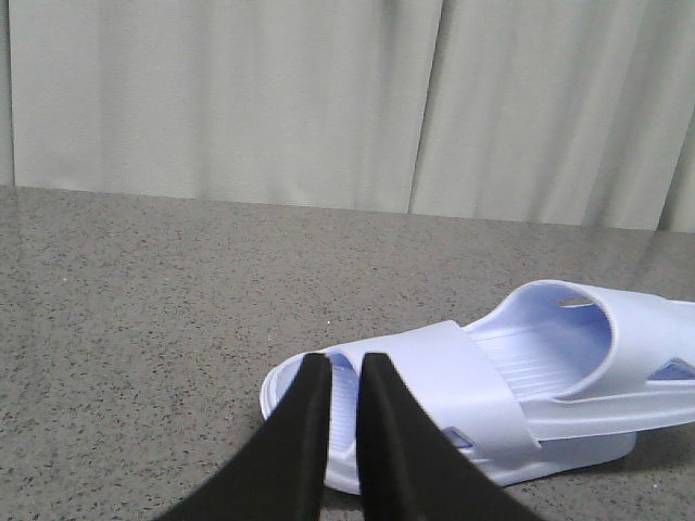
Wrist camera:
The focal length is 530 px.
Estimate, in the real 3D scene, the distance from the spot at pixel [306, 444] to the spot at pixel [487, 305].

I'd say 42.7 cm.

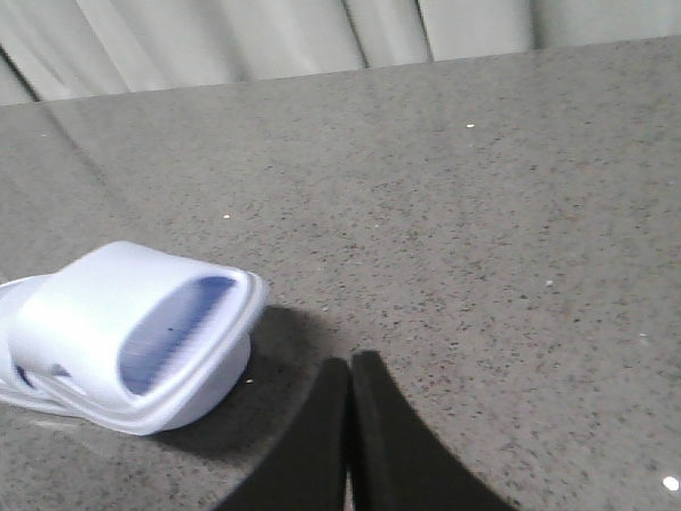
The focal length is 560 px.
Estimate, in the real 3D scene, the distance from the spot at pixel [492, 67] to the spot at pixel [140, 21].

I'd say 42.7 cm.

